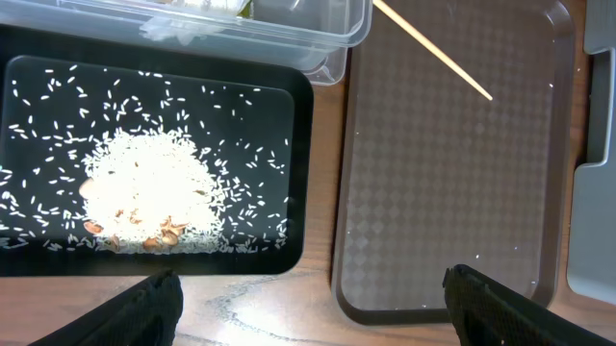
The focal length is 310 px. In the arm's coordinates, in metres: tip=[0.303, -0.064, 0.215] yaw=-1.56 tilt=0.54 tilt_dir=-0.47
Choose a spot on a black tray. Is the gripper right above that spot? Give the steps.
Black tray: at (35, 48)
Spot straight below the gripper: (249, 210)
Offset right in the image ≈ -0.178 m
Offset up in the image ≈ 0.138 m
Image right, in the arm's axes = (cos(yaw), sin(yaw)) = (cos(-1.56), sin(-1.56)) = (0.011, -1.000)
Image up, in the arm's axes = (-sin(yaw), cos(yaw)) = (1.000, 0.011)
Move = offset right × image right + offset up × image up = -0.178 × (0.011, -1.000) + 0.138 × (1.000, 0.011) = (0.136, 0.180) m
Goal = tip + move = (0.303, -0.064) + (0.136, 0.180) = (0.439, 0.116) m
Length of the move = √(0.136² + 0.180²) = 0.226 m
Lined up (within 0.02 m)? 0.226 ≥ 0.02, so no
